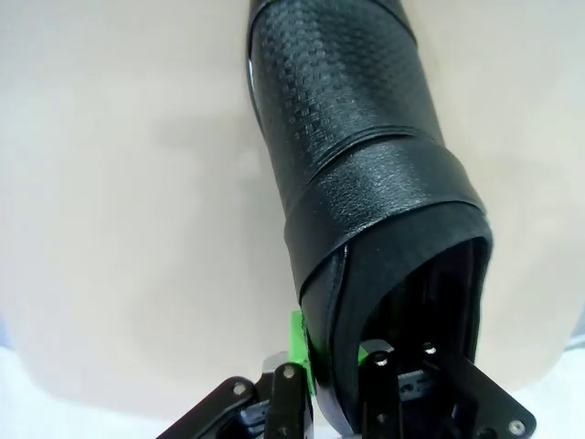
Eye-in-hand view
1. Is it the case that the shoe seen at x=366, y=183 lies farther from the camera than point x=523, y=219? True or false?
False
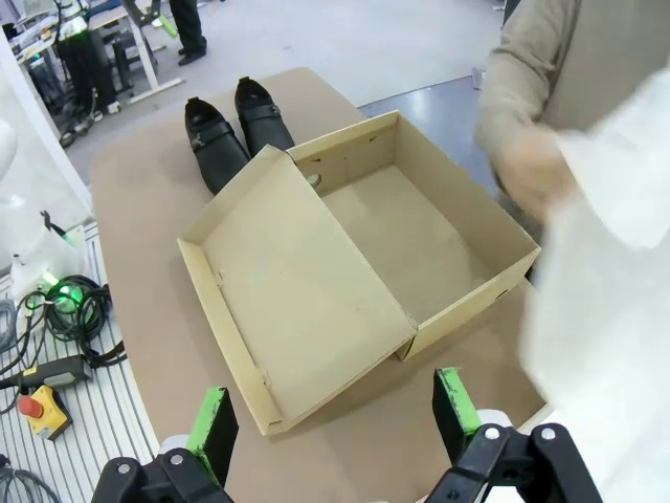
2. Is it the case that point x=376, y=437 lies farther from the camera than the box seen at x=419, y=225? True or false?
False
